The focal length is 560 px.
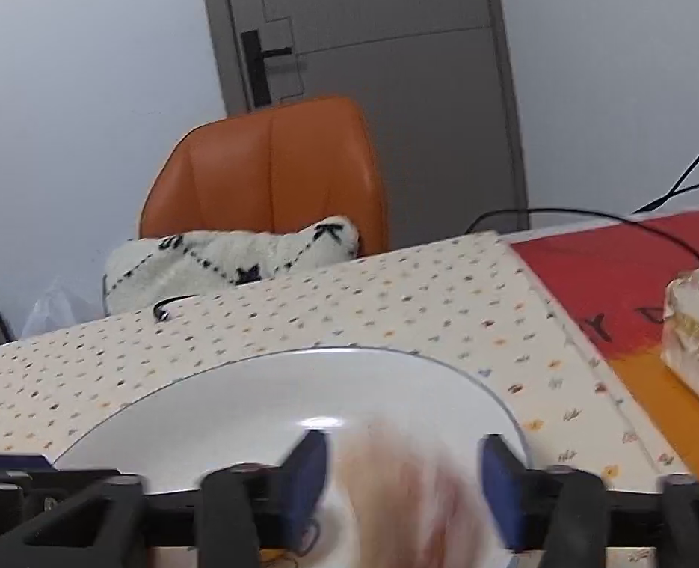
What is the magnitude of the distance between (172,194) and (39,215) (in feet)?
3.362

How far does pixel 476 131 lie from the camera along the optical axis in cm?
170.5

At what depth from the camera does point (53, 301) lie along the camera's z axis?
61.08 inches

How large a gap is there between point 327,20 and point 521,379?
154.5 centimetres

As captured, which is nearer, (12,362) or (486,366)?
(486,366)

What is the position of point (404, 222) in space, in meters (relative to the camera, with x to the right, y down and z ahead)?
(0.177, -0.199, 1.794)

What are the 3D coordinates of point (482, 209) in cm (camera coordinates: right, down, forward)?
(43.5, -24.6, 179.4)

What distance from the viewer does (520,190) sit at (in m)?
1.777

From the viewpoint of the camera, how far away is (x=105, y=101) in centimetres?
159.5

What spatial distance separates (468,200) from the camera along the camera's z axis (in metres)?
1.783

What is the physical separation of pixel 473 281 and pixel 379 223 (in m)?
0.414

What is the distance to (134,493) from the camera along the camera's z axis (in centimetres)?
8.4

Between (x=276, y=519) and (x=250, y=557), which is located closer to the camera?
(x=250, y=557)

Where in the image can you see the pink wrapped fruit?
(412, 515)

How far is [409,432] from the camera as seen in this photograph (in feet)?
0.751

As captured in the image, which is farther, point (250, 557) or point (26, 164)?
point (26, 164)

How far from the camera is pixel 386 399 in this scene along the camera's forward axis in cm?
24.8

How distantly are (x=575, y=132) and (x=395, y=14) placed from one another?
67.4 cm
